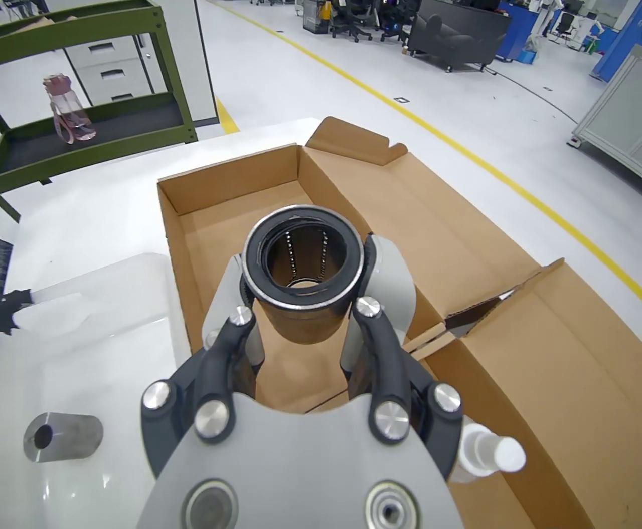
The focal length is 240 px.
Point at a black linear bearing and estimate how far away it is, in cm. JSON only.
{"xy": [301, 311], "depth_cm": 9.6}
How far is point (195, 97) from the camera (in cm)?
160.9
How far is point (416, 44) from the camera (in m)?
3.025
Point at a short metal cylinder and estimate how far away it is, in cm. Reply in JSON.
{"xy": [63, 436], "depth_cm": 17.2}
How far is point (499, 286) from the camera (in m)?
0.324
